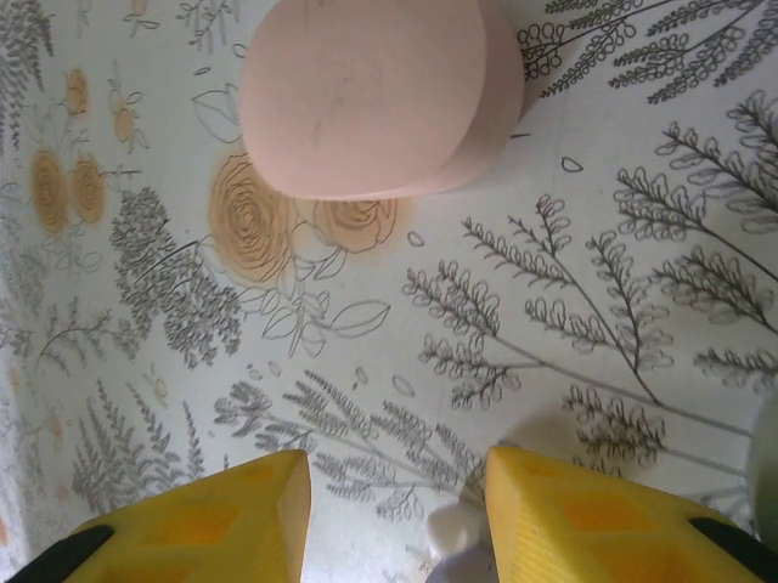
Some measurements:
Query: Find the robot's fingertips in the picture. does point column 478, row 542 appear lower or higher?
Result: Lower.
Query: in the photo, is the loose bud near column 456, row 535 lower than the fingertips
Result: Yes.
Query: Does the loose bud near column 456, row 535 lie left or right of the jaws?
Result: Right.
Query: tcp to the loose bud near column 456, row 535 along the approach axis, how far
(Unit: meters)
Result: 0.010m.
